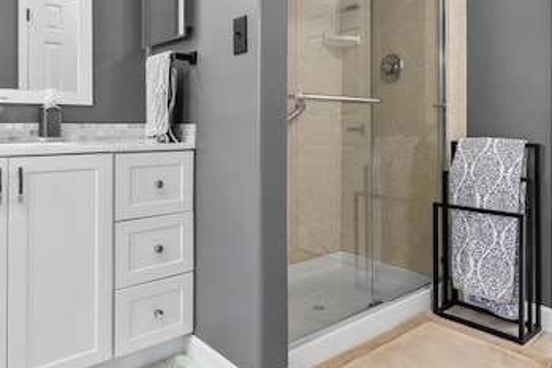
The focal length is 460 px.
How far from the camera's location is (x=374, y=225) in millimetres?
2372

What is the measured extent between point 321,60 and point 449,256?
117 cm

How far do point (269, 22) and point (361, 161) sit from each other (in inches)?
40.5

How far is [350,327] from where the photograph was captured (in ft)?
6.48

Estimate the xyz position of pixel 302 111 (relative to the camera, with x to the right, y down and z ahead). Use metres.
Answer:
(0.12, -0.32, 2.00)

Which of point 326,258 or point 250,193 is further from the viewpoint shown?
point 326,258

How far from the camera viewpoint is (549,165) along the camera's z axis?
1.98m

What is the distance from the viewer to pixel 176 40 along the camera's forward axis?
2.00 meters

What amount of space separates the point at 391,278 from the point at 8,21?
2.04m

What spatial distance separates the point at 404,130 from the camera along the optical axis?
2.35 meters

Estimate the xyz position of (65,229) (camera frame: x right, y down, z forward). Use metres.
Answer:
(-0.69, 0.14, 1.66)

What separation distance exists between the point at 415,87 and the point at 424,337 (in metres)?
1.21

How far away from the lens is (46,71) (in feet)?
6.55

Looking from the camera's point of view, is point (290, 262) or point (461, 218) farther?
point (461, 218)

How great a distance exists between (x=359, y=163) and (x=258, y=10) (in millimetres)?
1068

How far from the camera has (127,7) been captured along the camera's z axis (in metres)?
2.16

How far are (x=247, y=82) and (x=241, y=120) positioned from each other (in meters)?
0.14

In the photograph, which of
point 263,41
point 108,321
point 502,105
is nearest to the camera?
point 263,41

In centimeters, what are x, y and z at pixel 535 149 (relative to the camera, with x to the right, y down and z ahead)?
(120, -16, 200)

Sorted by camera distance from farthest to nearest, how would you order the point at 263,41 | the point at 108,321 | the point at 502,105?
the point at 502,105 > the point at 108,321 > the point at 263,41

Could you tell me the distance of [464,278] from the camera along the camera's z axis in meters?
2.19

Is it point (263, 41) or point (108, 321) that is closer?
point (263, 41)

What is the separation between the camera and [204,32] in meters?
1.80
